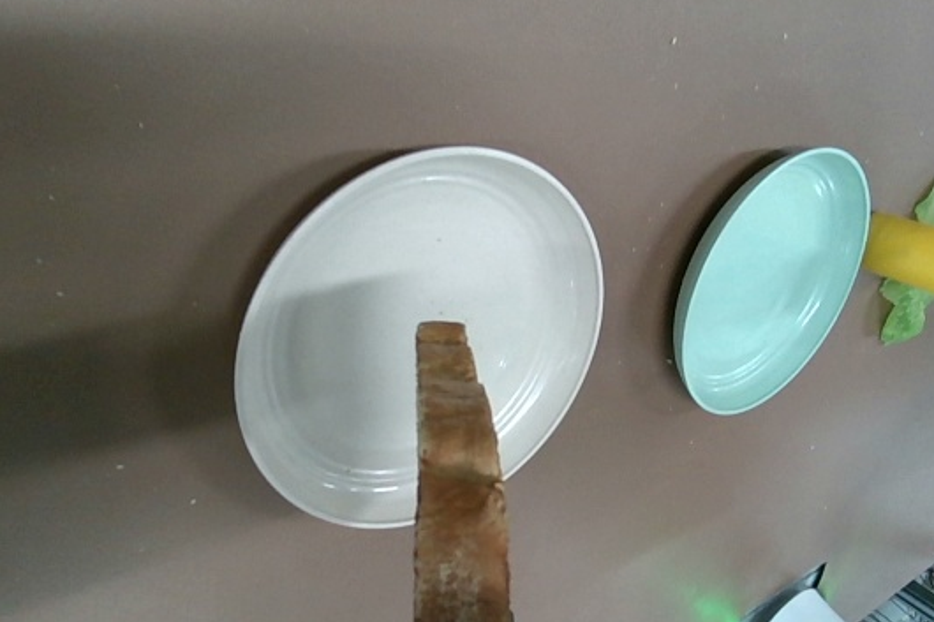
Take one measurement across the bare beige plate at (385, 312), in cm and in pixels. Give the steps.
Actual span ≈ 19.7 cm
Opposite edges: (239, 419), (599, 248)
Apparent span = sqrt((599 - 239)^2 + (419 - 248)^2) = 399 px
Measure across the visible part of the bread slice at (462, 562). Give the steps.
Actual span ≈ 1.7 cm
Opposite edges: (415, 562), (508, 562)
Apparent span = 508 - 415 = 93 px
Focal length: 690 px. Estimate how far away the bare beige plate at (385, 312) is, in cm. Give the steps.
Distance = focal length * actual span / apparent span = 690 * 19.7 / 399 = 34.1 cm
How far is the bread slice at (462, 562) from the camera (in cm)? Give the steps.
Distance = focal length * actual span / apparent span = 690 * 1.7 / 93 = 12.6 cm
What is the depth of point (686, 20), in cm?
35.9
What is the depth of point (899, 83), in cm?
50.4
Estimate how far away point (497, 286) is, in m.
0.36
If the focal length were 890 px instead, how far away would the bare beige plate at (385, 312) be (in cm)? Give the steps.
Distance = focal length * actual span / apparent span = 890 * 19.7 / 399 = 43.9 cm
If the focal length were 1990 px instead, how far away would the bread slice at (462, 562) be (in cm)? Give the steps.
Distance = focal length * actual span / apparent span = 1990 * 1.7 / 93 = 36.4 cm
